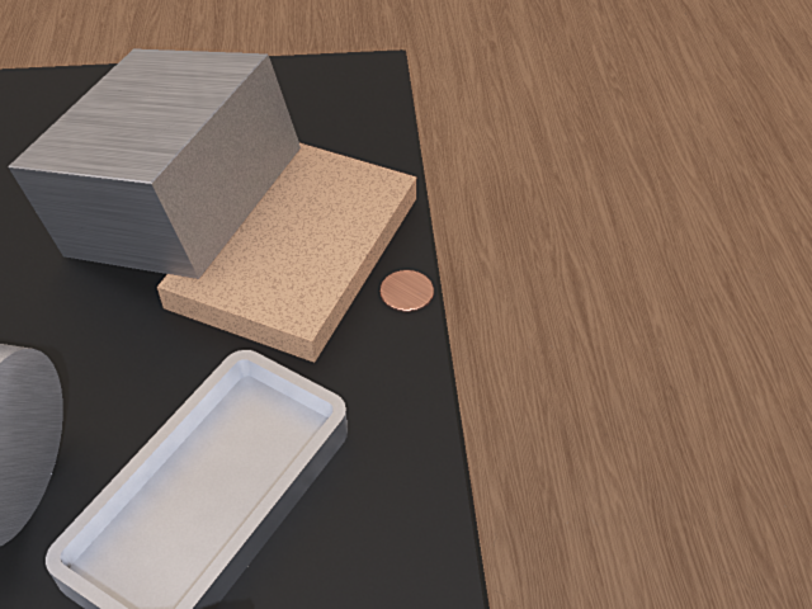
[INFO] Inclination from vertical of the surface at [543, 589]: 90 degrees
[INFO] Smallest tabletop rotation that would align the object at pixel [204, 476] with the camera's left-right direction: 58 degrees
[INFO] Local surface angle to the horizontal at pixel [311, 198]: 0 degrees
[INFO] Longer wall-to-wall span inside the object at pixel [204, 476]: 94 millimeters
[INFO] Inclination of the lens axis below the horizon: 49 degrees
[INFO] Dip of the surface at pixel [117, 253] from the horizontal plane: 90 degrees
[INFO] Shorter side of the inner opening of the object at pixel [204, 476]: 42 millimeters
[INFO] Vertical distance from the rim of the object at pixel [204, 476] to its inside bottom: 10 millimeters
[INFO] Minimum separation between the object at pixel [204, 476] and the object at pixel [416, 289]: 54 millimeters
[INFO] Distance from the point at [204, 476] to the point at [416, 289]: 115 millimeters
